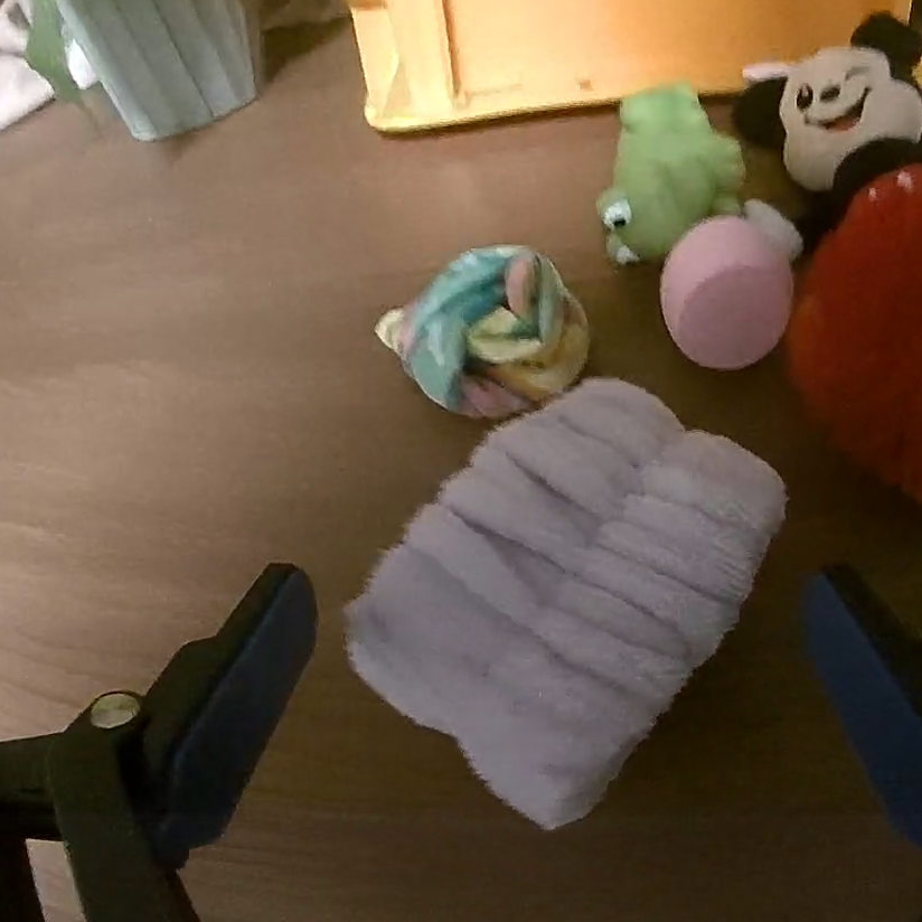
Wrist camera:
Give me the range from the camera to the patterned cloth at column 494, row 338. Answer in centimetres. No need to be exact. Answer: Around 16 cm.
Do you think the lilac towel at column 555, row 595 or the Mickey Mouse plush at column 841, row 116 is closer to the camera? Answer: The lilac towel is in front.
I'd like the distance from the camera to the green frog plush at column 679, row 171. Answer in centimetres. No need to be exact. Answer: 20 cm, roughly.
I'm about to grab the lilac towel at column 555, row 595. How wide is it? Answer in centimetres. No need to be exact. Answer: Approximately 5 cm.
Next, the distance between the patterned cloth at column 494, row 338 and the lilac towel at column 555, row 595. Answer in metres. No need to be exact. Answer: Approximately 0.07 m.
